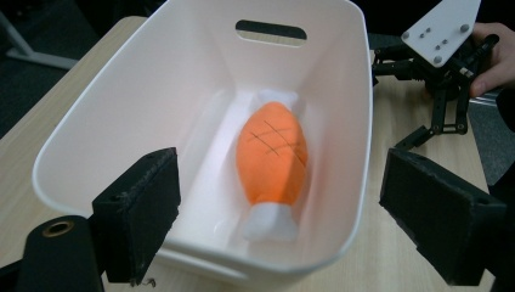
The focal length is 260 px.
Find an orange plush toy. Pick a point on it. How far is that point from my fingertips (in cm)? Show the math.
Where the fingertips would meet: at (281, 161), depth ≈ 11.2 cm
Orange plush toy: at (273, 156), depth ≈ 26.1 cm
Ahead = object depth - fingertip depth = 26.1 - 11.2 = 14.9 cm
Right of the fingertips ≈ 0.7 cm
Down from the fingertips ≈ 0.4 cm
Total distance = √(ahead² + right² + down²) = √(14.9² + 0.7² + 0.4²) = 14.9 cm
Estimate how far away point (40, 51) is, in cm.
150.9
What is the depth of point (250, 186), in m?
0.262
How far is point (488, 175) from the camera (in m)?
1.034
